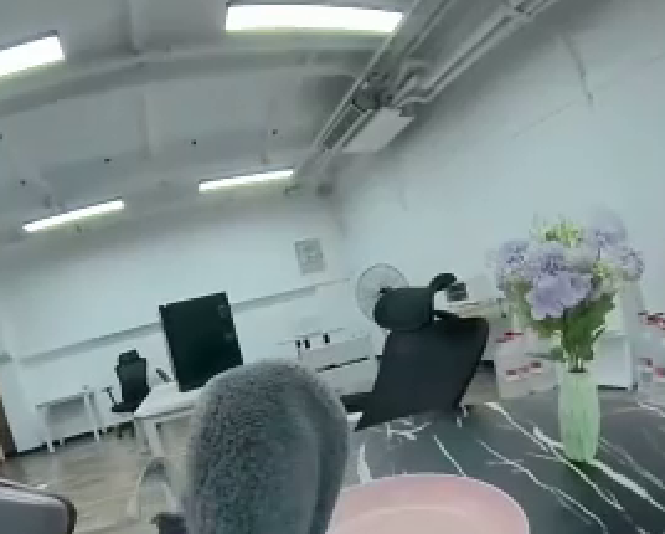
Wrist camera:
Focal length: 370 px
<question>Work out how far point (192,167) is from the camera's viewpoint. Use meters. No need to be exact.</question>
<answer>4.8</answer>
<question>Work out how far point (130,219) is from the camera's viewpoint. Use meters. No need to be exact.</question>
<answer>5.1</answer>
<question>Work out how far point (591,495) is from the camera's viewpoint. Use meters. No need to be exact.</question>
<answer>0.4</answer>
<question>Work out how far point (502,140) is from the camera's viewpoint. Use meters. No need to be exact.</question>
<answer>3.4</answer>
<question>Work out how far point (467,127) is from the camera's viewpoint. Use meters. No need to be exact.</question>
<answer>3.8</answer>
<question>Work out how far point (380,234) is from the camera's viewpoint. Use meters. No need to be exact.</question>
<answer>5.3</answer>
